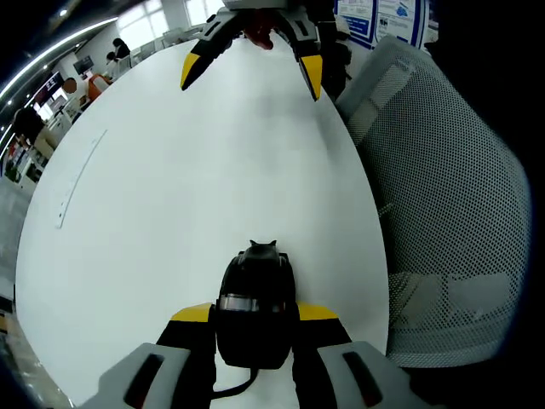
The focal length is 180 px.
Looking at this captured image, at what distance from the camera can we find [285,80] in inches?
13.17

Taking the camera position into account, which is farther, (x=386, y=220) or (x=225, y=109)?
(x=225, y=109)

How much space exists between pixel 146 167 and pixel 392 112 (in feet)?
1.284

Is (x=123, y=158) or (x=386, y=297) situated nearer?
(x=386, y=297)

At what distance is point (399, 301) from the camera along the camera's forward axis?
0.498 feet

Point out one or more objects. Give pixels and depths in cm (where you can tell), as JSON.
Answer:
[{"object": "tape measure", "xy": [255, 308], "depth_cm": 8.2}, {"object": "mesh office chair", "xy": [443, 197]}]

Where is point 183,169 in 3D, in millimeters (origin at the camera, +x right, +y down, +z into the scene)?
(-111, -66, 231)

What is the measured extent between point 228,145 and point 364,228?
0.212 metres

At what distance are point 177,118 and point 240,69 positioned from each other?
262mm

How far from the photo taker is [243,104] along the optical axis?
29.0cm

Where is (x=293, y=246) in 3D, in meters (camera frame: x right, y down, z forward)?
(0.032, 0.031, 0.182)

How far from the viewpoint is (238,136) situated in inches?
9.85

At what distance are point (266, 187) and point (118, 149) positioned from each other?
33.2cm

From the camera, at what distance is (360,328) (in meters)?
0.142

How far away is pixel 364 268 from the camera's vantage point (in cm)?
16.8

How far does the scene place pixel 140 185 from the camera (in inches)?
8.91

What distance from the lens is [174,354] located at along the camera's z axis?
48mm

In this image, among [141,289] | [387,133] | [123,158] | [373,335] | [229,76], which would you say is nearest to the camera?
[373,335]
